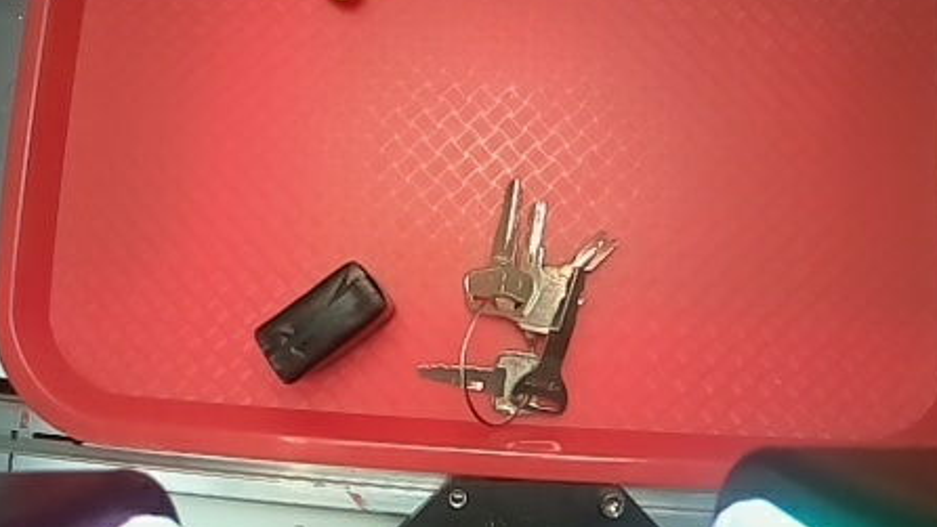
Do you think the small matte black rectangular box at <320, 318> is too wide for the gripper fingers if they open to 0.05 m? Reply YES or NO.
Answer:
NO
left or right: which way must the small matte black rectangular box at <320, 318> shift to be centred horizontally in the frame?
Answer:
right
